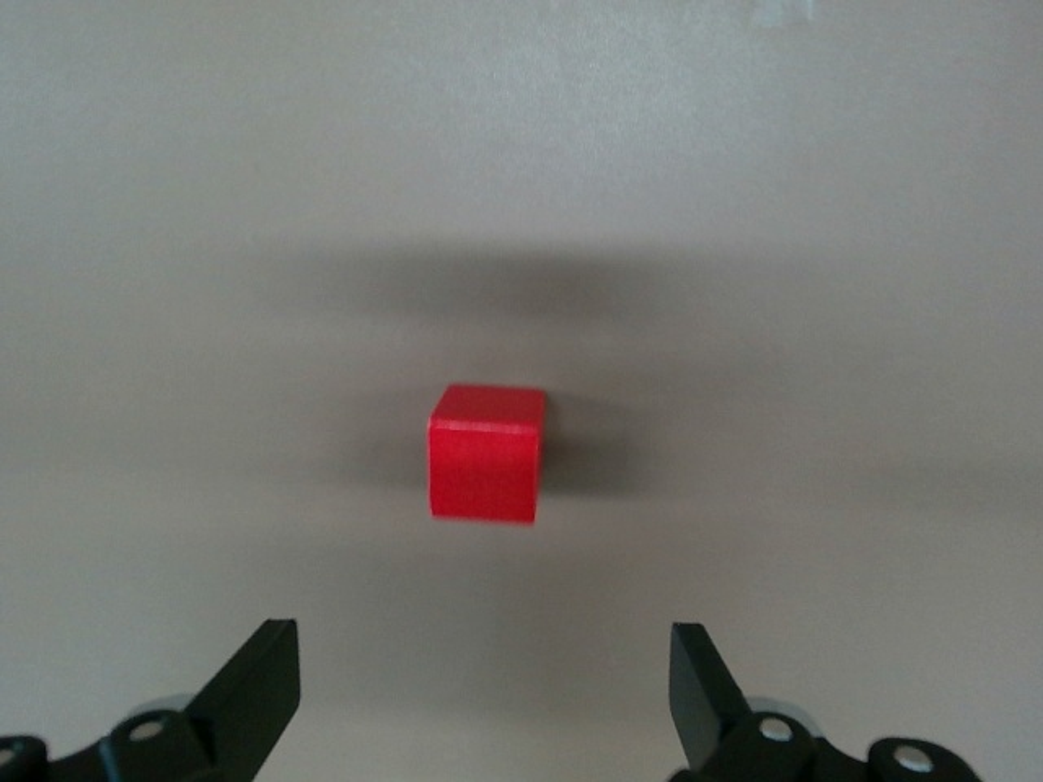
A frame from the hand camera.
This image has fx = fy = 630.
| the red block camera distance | 26.8 centimetres. |
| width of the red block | 4.9 centimetres. |
